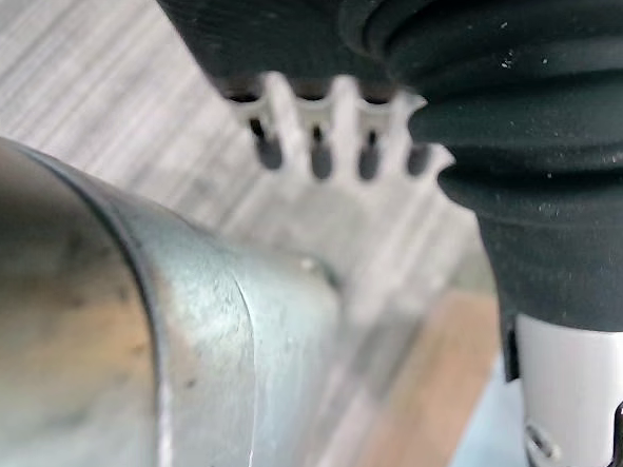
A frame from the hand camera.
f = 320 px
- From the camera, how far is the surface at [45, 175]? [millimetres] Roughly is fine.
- 110 mm
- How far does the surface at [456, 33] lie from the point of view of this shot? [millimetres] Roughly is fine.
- 52 mm
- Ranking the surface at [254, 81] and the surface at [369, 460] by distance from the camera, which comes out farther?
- the surface at [369, 460]
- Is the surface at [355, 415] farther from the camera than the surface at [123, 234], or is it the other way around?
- the surface at [355, 415]
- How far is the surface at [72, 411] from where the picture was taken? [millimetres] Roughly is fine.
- 80 mm
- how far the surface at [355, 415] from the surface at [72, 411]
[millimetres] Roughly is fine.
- 524 mm
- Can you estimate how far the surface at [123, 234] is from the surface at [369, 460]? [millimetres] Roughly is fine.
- 563 mm
